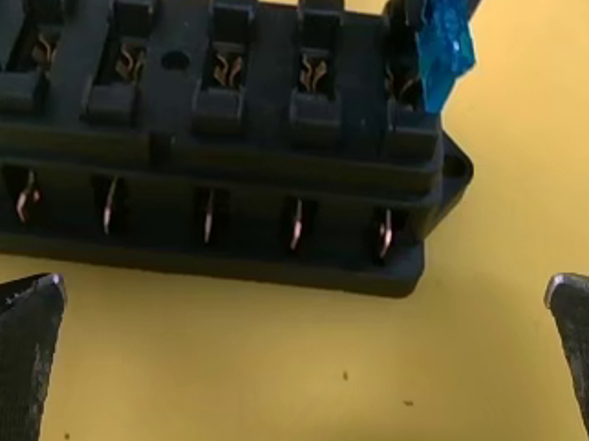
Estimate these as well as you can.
distance camera to the surface at <218, 147> (centimetres): 12
the surface at <390, 348> depth (from camera) (centimetres): 13
3D distance between the surface at <28, 224> and the surface at <438, 185> (centimetres): 7
camera depth of the surface at <353, 64> (centimetres): 13
